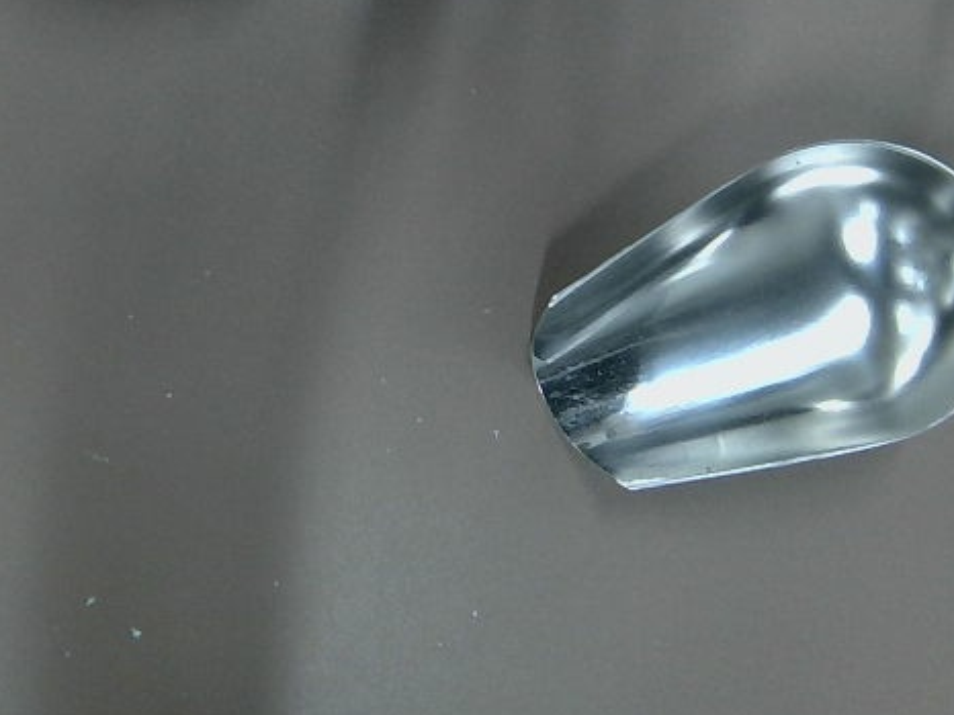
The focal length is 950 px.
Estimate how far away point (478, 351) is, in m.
0.332
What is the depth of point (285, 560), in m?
0.331
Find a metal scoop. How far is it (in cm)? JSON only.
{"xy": [772, 318], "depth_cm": 30.9}
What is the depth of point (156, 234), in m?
0.332
